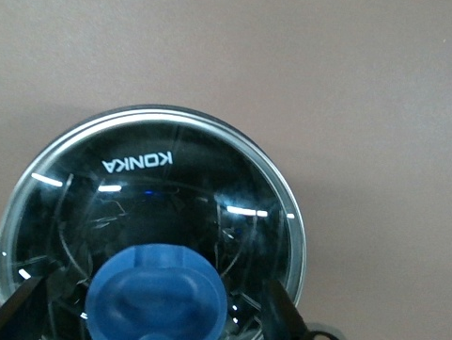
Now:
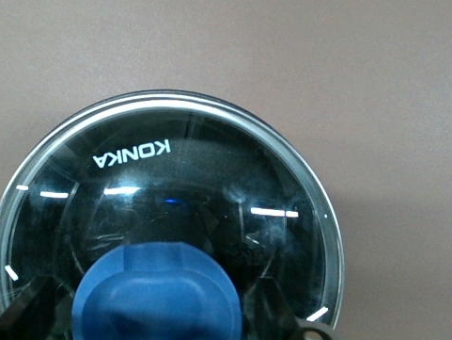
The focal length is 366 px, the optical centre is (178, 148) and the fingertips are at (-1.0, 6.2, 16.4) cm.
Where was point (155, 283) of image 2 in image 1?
[156, 277]
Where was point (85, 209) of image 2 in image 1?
[94, 208]
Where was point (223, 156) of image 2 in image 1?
[213, 168]
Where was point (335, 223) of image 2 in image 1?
[300, 222]
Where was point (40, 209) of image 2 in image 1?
[50, 205]
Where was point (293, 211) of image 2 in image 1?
[263, 211]
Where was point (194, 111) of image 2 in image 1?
[194, 127]
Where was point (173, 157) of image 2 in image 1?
[173, 167]
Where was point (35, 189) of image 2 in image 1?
[45, 187]
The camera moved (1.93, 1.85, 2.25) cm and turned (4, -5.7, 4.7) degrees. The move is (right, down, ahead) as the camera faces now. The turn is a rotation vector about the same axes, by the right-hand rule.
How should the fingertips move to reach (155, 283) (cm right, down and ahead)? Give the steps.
Same point in image 1: (156, 277)
Lens distortion: small
Corrected for the turn = (156, 277) rotated by (-4, 5.7, -4.7) degrees = (204, 306)
Disparity in x = 204 − 155 = 49 px
Pixels from centre = 204 − 178 = 26 px
Depth = (focal length × move right − pixels from centre × move ahead) ÷ disparity = (366 × 1.93 − 26 × 2.25) ÷ 49 = (706.38 − 58.5) ÷ 49 = 647.88 ÷ 49 = 13.2 cm
Right of the camera = (x − centre x) × depth ÷ focal length = (155 − 178) × 13.2 ÷ 366 = -0.8 cm
Down from the camera = (y − centre y) × depth ÷ focal length = (283 − 148) × 13.2 ÷ 366 = 4.9 cm
From the fingertips = (right, down, depth) − fingertips = (-0.8, 4.9, 13.2) − (-1.0, 6.2, 16.4) = (0.2, -1.3, -3.2) cm
Would closing now pinch that exact spot? maybe
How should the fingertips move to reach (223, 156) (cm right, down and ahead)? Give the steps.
Same point in image 1: (213, 168)
Lens distortion: small
Corrected for the turn = (213, 168) rotated by (-4, 5.7, -4.7) degrees = (253, 190)
Disparity in y = 190 − 156 = 34 px
Pixels from centre = 190 − 148 = 42 px
Depth = (focal length × move down − pixels from centre × move ahead) ÷ disparity = (366 × 1.85 − 42 × 2.25) ÷ 34 = (677.1 − 94.5) ÷ 34 = 582.6 ÷ 34 = 17.1 cm
Right of the camera = (x − centre x) × depth ÷ focal length = (223 − 178) × 17.1 ÷ 366 = 2.1 cm
Down from the camera = (y − centre y) × depth ÷ focal length = (156 − 148) × 17.1 ÷ 366 = 0.4 cm
From the fingertips = (right, down, depth) − fingertips = (2.1, 0.4, 17.1) − (-1.0, 6.2, 16.4) = (3.1, -5.8, 0.7) cm
Would closing now pinch that exact spot? no
